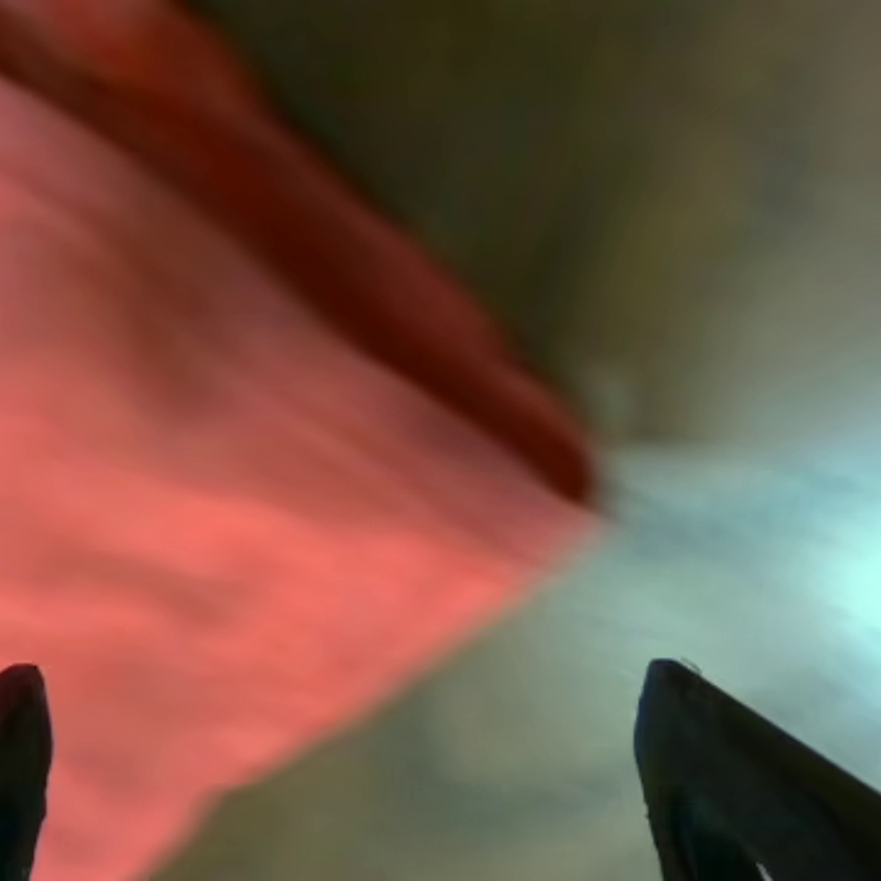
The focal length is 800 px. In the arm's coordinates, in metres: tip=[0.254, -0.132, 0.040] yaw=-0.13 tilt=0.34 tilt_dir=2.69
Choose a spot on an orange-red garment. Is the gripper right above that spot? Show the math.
Orange-red garment: at (37, 395)
Where the gripper would land: (436, 541)
Gap right in the picture ≈ -0.084 m
Gap up in the picture ≈ 0.019 m
Picture right, in the arm's axes = (cos(yaw), sin(yaw)) = (cos(-0.13), sin(-0.13)) = (0.992, -0.130)
Picture up, in the arm's axes = (-sin(yaw), cos(yaw)) = (0.130, 0.992)
Move = gap right × picture right + gap up × picture up = -0.084 × (0.992, -0.130) + 0.019 × (0.130, 0.992) = (-0.081, 0.030) m
Target = tip + move = (0.254, -0.132) + (-0.081, 0.030) = (0.173, -0.102) m
Length of the move = √((-0.081)² + 0.030²) = 0.086 m
Lined up (within 0.02 m)? 0.086 ≥ 0.02, so no
